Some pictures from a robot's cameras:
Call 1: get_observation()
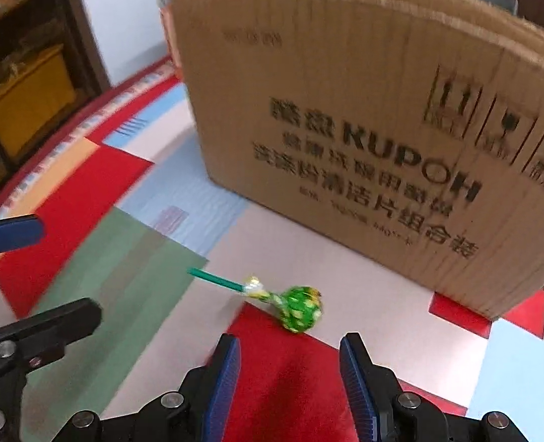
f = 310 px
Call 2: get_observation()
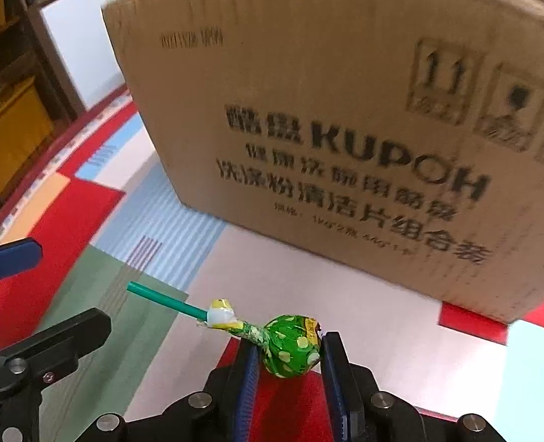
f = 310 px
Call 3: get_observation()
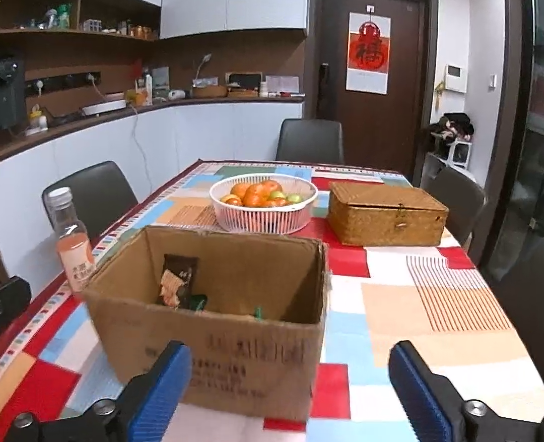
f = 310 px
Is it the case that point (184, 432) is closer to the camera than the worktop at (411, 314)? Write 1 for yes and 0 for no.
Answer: 1
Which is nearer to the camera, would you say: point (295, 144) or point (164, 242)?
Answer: Point (164, 242)
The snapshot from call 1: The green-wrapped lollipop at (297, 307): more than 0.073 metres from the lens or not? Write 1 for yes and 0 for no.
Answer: 1
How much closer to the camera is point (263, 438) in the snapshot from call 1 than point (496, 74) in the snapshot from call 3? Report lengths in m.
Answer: 1.319 metres
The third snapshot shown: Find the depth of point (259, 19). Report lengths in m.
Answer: 1.733 metres
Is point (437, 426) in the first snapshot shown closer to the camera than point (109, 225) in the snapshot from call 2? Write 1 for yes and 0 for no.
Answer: 1
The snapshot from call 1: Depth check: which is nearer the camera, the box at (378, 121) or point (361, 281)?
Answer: The box at (378, 121)
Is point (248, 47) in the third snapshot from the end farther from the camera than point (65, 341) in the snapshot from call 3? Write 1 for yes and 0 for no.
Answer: 0
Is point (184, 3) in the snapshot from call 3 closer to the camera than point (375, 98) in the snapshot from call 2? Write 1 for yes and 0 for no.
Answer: 0
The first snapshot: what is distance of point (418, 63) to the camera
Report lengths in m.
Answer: 0.088 metres
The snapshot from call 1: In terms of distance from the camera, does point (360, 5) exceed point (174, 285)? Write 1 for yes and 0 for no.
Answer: 0
